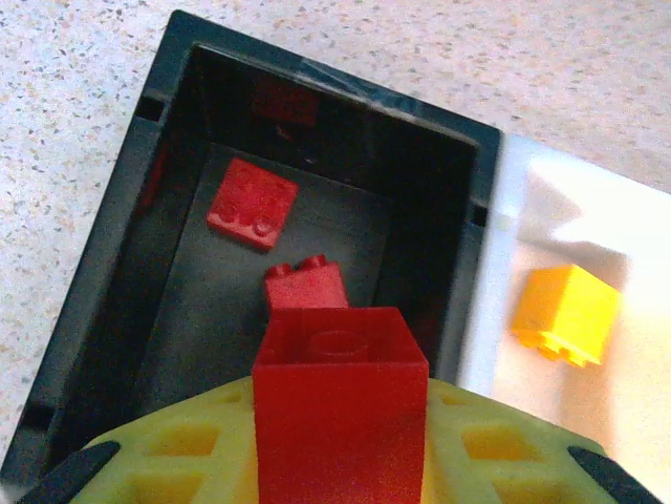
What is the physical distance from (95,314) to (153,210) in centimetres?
4.0

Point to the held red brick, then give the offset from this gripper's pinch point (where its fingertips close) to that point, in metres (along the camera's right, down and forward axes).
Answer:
(339, 404), offset (-0.001, -0.011, -0.030)

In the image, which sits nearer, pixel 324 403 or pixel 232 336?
pixel 324 403

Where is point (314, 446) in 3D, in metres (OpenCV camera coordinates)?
(-0.003, 0.031, 0.064)

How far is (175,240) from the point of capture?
7.11 inches

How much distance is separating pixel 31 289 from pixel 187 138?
10.0cm

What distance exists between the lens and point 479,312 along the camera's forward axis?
5.40 inches

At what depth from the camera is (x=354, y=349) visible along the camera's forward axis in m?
0.074

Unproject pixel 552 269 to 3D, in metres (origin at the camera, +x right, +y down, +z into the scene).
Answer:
(0.115, 0.010, 0.216)

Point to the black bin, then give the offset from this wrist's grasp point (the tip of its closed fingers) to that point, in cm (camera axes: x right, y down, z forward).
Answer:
[99,284], offset (-6.6, -2.5, 1.8)

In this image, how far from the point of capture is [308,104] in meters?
0.145

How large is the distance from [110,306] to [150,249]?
3.0 cm

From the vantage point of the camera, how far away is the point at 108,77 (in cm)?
19.5

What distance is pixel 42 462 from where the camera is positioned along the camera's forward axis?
0.103 meters

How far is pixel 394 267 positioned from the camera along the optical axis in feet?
0.626

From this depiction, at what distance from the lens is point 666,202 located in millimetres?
163

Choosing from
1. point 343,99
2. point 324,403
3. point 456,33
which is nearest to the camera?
point 324,403

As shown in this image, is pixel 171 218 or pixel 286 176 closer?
pixel 171 218

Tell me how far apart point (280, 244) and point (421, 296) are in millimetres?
77
